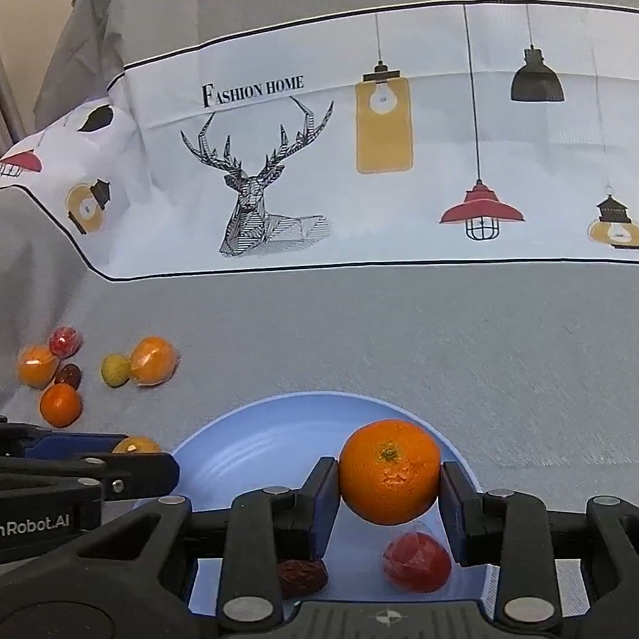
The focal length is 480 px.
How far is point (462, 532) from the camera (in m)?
0.100
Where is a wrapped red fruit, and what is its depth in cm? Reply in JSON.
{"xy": [417, 560], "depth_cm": 21.2}
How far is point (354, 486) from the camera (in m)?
0.139
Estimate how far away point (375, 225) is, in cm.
47.1
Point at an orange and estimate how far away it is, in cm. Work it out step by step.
Pixel: (389, 471)
Edges: (389, 419), (389, 525)
Size in pixels = 525 - 419 = 106 px
Real size: about 3.3 cm
Depth = focal length * real size / size in pixels = 480 * 3.3 / 106 = 14.9 cm
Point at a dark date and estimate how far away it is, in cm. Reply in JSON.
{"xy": [302, 576], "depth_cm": 21.6}
